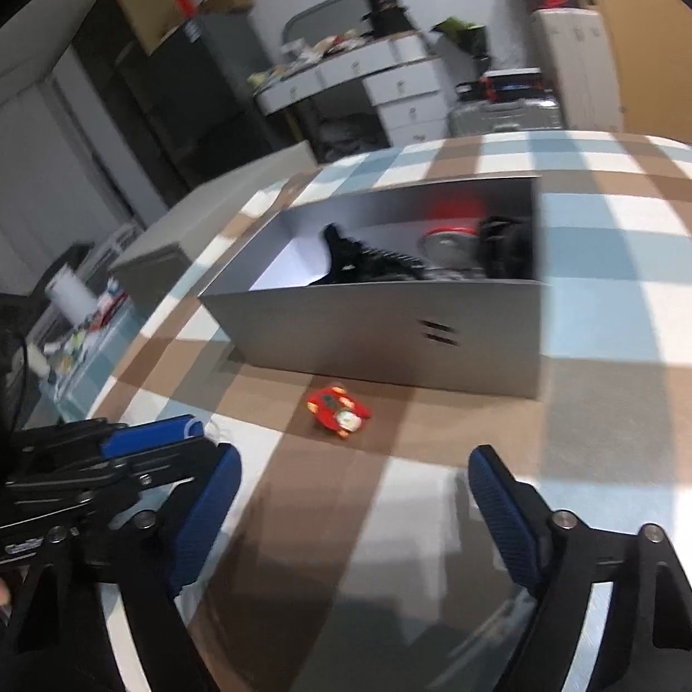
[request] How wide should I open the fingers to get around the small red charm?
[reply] Approximately 0.7 inches
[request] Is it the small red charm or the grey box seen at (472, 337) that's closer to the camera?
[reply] The grey box
